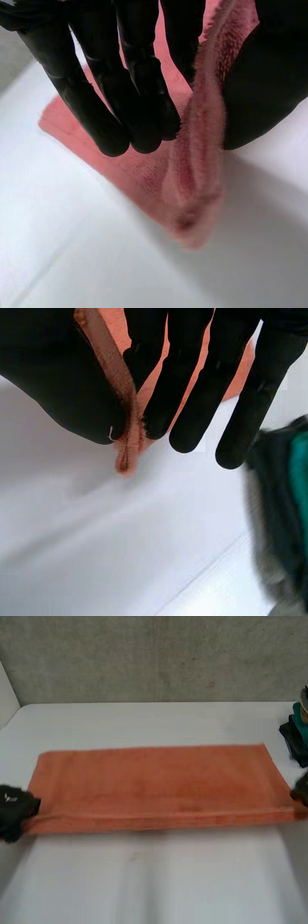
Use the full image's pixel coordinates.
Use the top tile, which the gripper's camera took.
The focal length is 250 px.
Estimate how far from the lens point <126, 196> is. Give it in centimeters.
about 21.4 cm
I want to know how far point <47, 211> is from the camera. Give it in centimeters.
about 26.4 cm
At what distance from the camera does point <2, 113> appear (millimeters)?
about 531 mm
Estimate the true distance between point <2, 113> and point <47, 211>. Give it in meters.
about 0.360 m
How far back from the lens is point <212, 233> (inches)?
about 6.2 in
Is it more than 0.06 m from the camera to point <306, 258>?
yep
